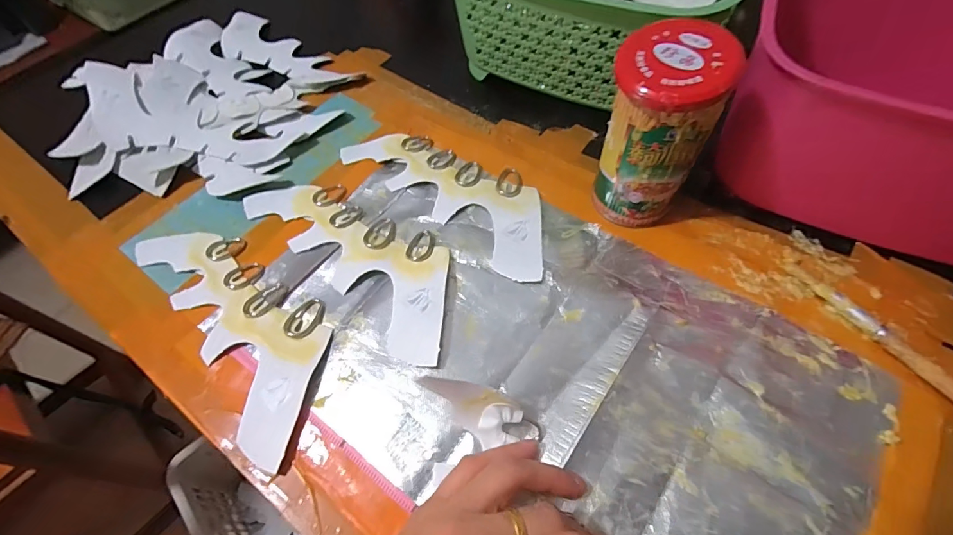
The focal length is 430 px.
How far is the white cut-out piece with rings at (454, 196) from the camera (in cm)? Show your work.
Endpoints: (350, 145), (541, 280)
Real span ≈ 19.6 cm
Span in pixels = √((541 - 350)² + (280 - 145)²) = 234 px
Depth = focal length · real span / span in pixels = 430 · 19.6 / 234 = 36.0 cm
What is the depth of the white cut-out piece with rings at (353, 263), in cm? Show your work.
Endpoints: (252, 194), (434, 367)
Real span ≈ 19.1 cm
Span in pixels = √((434 - 252)² + (367 - 194)²) = 251 px
Depth = focal length · real span / span in pixels = 430 · 19.1 / 251 = 32.7 cm
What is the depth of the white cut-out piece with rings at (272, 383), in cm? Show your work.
Endpoints: (149, 239), (278, 473)
Real span ≈ 18.8 cm
Span in pixels = √((278 - 149)² + (473 - 239)²) = 267 px
Depth = focal length · real span / span in pixels = 430 · 18.8 / 267 = 30.3 cm
